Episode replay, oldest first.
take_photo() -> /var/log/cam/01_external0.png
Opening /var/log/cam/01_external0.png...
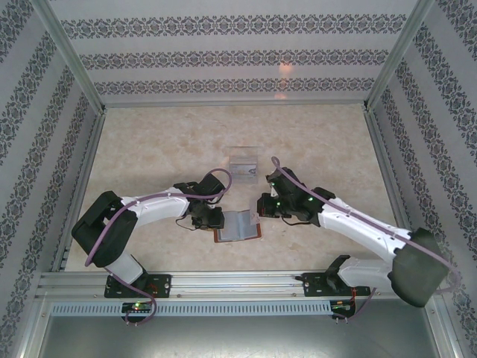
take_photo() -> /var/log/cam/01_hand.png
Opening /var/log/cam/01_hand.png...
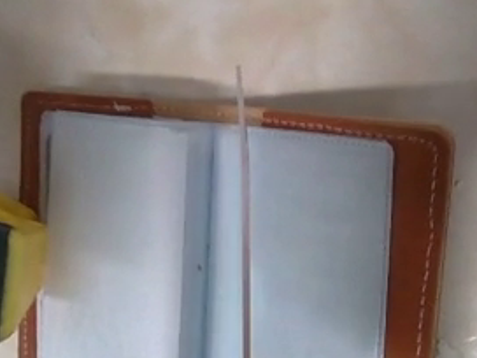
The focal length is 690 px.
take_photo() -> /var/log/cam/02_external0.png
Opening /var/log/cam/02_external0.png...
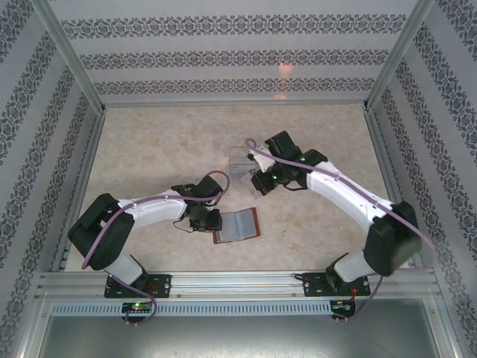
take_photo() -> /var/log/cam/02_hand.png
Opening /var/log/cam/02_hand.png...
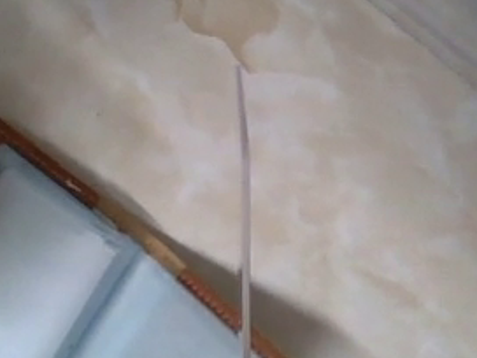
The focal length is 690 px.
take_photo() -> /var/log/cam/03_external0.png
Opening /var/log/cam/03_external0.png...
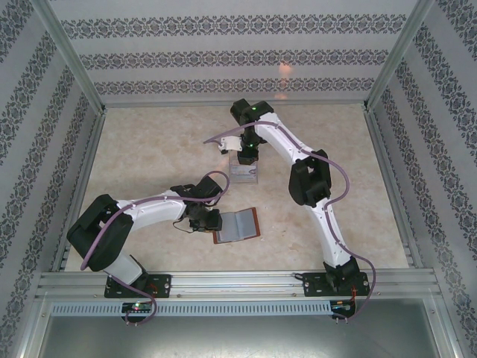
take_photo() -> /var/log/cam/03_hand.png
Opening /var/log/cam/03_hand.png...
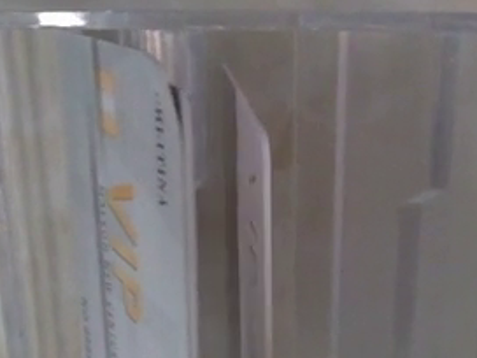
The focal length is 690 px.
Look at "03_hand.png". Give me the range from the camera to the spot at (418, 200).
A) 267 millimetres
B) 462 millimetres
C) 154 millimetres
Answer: C
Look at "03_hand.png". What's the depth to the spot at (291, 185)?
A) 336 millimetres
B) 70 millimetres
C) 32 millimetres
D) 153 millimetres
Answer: D
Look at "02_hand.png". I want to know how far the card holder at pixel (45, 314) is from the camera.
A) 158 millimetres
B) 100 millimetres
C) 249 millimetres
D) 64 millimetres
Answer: C
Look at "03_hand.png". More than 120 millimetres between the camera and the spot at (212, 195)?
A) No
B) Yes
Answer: B
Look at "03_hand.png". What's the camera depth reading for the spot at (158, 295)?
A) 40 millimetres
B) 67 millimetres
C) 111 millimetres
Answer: C
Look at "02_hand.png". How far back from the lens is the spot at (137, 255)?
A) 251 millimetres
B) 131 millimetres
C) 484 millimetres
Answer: A
